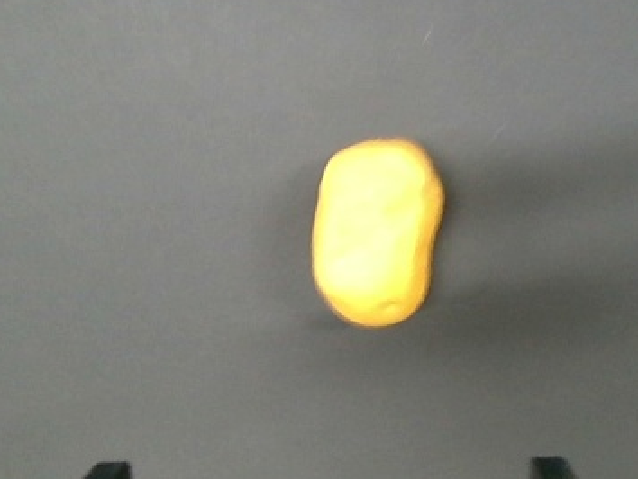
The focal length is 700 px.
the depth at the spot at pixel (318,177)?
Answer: About 360 millimetres.
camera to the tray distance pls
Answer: This photo doesn't show any tray.
